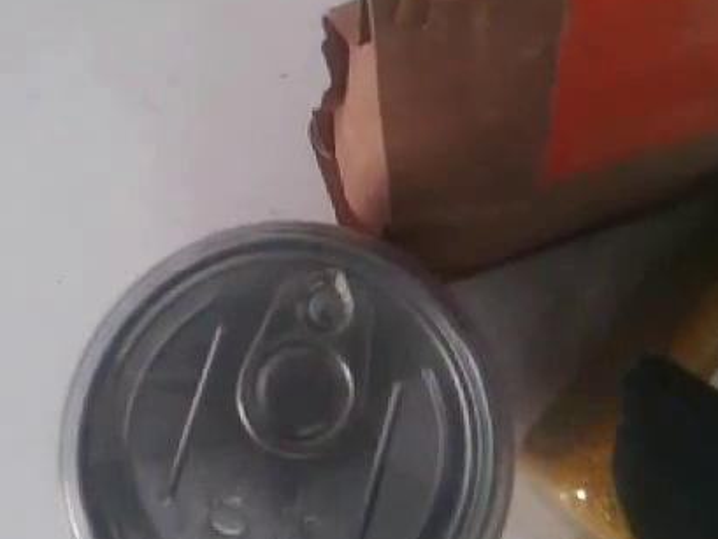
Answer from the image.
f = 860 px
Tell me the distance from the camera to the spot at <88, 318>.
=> I'd estimate 28 centimeters.
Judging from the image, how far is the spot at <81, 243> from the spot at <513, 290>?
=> 14 centimeters or so.
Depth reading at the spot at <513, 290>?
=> Maybe 28 centimeters.
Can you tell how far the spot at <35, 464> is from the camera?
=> 27 centimeters from the camera.
